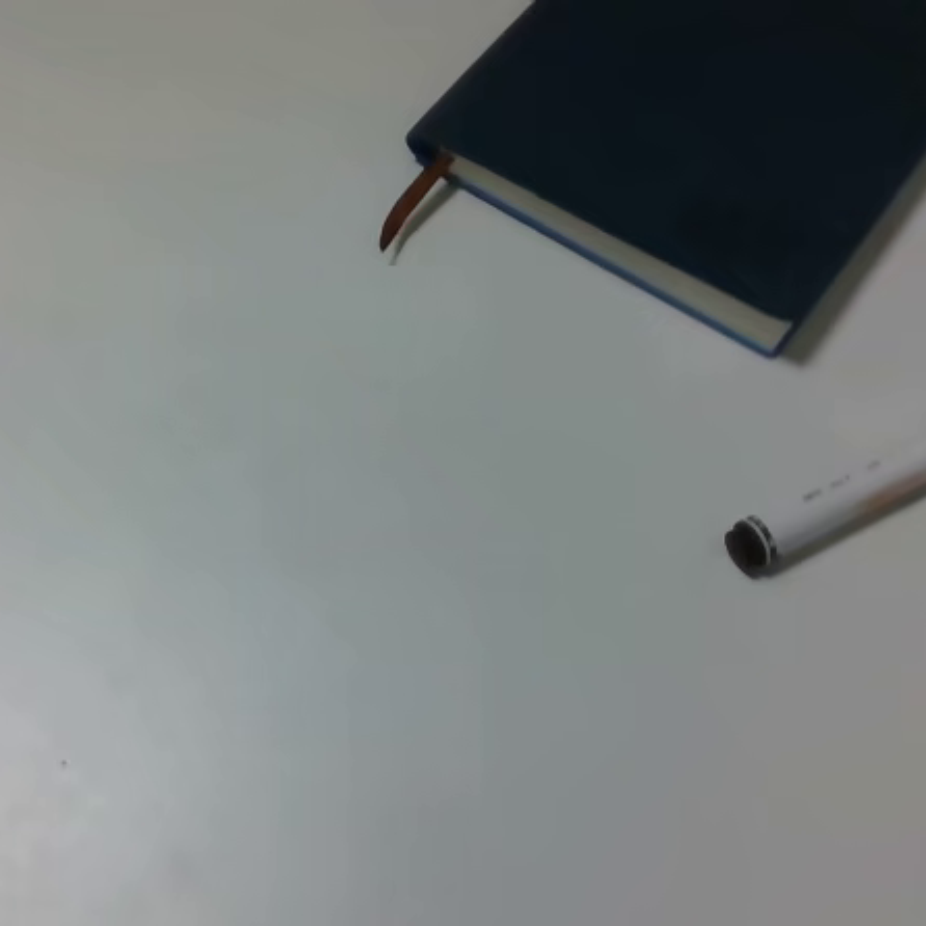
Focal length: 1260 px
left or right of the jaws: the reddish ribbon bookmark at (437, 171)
right
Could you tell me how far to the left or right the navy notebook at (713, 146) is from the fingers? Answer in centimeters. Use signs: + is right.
11.4
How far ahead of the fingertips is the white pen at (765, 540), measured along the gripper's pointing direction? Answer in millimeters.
239
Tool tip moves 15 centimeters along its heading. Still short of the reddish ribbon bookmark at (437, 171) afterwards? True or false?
True
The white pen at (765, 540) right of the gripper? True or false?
True
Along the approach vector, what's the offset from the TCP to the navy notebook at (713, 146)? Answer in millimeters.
350
